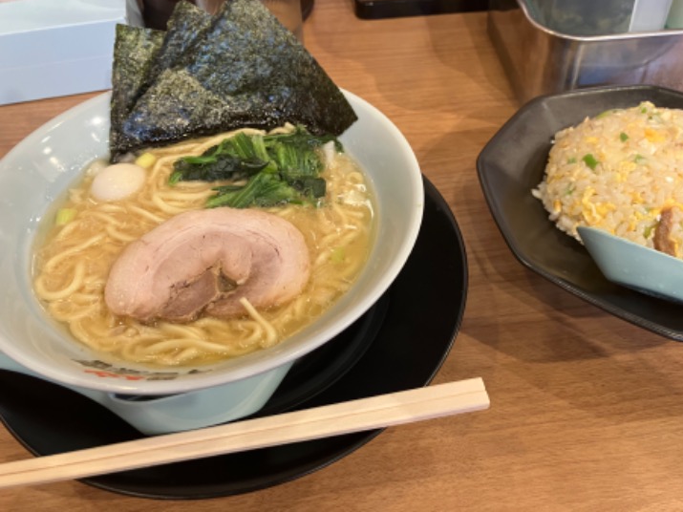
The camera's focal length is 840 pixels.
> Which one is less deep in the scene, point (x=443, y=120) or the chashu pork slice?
chashu pork slice
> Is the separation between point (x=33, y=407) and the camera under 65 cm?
yes
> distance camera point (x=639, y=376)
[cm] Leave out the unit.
41.3
